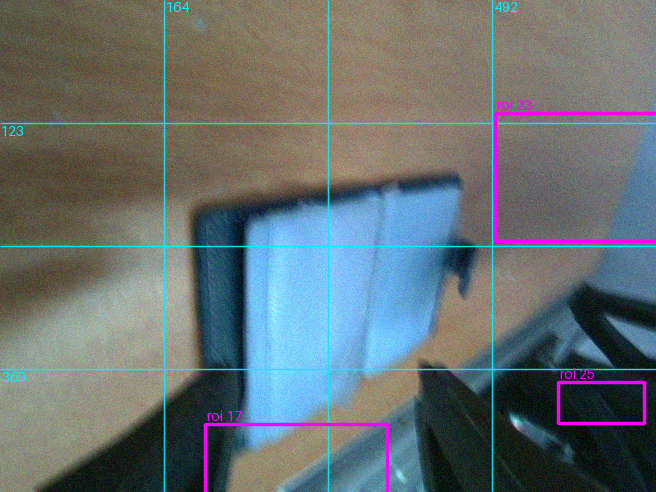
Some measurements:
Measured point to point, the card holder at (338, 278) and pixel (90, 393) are 93 mm apart.
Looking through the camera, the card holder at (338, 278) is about 165 mm away.
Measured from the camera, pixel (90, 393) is 118 mm away.
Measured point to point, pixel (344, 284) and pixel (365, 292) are 17 mm apart.
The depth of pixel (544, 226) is 364 mm.
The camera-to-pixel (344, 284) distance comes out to 168 mm.
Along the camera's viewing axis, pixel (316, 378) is 174 mm out.
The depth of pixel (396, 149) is 183 mm.
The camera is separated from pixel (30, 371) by 105 mm.
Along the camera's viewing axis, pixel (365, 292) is 181 mm out.
